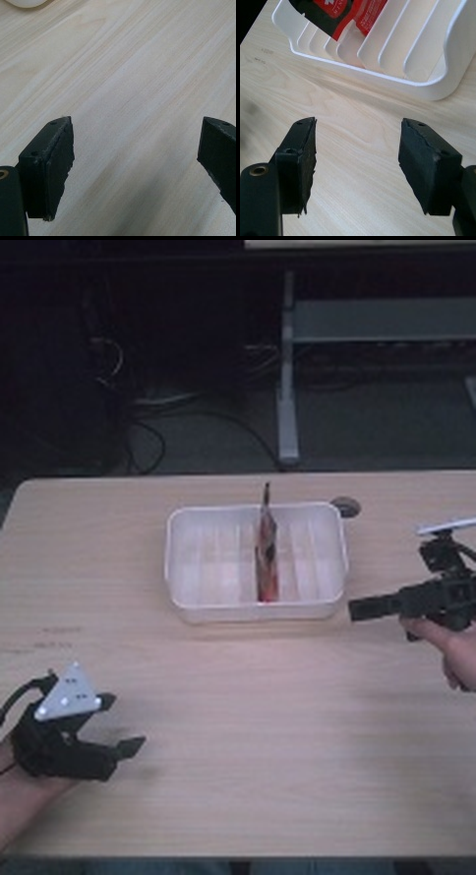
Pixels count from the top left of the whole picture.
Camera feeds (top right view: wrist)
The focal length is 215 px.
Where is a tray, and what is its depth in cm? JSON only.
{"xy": [445, 74], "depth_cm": 16.5}
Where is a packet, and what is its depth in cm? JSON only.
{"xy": [350, 15], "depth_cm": 19.1}
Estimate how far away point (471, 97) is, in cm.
19.7
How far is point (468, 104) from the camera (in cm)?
19.6
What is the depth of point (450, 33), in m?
0.135
